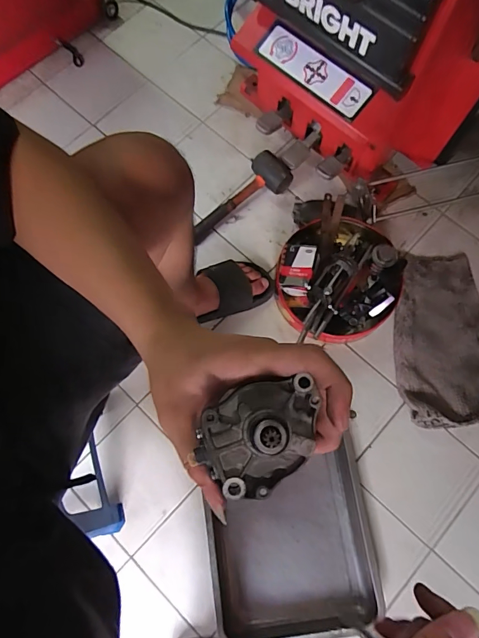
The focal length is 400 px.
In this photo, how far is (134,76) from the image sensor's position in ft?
3.403

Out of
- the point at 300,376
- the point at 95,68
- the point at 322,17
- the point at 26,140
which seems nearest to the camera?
the point at 300,376

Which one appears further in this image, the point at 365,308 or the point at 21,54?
the point at 21,54

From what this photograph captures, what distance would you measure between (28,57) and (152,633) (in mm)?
1376

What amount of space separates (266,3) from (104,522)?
979 millimetres

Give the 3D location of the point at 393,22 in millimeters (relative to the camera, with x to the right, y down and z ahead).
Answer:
(233, -450, 618)

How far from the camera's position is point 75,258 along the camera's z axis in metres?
0.337

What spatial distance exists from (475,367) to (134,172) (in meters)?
0.777

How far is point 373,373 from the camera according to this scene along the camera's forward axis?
83.4cm

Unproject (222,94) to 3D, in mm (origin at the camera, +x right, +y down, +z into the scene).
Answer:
(-44, -565, 1019)

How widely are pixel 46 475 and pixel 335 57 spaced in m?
0.810

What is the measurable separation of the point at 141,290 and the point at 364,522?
0.681m

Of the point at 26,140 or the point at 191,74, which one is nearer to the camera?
the point at 26,140

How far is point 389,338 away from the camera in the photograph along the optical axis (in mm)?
862

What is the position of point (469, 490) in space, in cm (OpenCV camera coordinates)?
(45.1, 33.6, 78.6)

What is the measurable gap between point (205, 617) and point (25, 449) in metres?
0.516

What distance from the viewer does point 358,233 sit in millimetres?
908

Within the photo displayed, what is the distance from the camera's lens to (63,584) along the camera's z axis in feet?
1.378

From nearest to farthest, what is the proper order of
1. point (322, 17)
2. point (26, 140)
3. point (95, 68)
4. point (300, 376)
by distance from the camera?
point (300, 376)
point (26, 140)
point (322, 17)
point (95, 68)

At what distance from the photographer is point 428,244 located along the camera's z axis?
36.77 inches

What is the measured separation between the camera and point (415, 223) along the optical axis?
939mm

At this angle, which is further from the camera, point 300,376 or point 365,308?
point 365,308

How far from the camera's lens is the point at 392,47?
0.649 m
